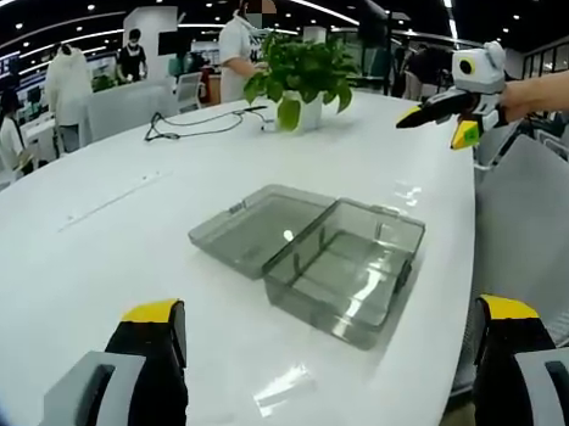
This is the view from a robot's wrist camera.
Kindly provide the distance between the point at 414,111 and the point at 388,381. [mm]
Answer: Approximately 352 mm.
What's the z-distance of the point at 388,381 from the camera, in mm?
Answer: It's roughly 164 mm from the lens.
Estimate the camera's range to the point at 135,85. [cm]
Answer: 93.8 cm, roughly.
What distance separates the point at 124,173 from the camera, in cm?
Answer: 52.4 cm or so.
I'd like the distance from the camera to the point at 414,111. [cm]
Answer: Close to 32.4 cm.
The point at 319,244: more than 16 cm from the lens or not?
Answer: yes
